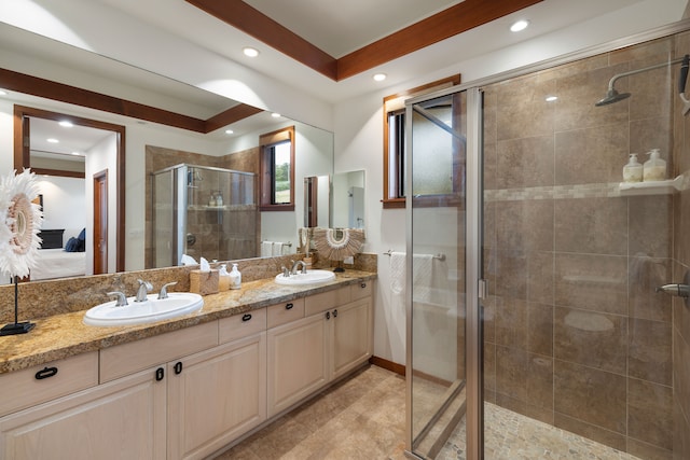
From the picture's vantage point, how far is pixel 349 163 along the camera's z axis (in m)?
2.94

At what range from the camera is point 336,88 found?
271cm

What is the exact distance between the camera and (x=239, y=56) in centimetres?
214

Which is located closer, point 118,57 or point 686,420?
point 686,420

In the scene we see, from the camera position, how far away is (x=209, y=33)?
1.87m

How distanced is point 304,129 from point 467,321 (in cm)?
210

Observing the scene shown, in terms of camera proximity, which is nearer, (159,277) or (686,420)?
(686,420)

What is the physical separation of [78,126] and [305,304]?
164cm

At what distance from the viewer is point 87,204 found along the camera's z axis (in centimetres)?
166

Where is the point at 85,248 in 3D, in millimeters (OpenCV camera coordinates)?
(-1390, 98, 1631)

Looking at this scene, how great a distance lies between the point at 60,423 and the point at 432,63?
2.87m

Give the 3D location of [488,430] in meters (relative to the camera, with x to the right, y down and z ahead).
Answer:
(0.78, 1.09, 1.66)

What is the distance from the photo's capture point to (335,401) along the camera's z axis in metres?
2.23

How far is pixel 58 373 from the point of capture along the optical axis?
1137mm

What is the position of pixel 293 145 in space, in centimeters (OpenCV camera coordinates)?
(-46, -75, 272)

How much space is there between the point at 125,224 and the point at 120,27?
3.60 feet

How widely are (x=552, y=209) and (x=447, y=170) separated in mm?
720

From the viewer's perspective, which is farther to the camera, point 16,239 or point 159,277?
point 159,277

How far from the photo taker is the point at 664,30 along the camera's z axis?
45.4 inches

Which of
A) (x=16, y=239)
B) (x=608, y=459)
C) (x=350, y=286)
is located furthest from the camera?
(x=350, y=286)

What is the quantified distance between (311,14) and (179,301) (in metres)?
2.05

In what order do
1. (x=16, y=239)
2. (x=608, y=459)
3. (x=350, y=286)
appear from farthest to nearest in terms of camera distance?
(x=350, y=286)
(x=608, y=459)
(x=16, y=239)

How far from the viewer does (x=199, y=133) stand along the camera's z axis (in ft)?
6.82
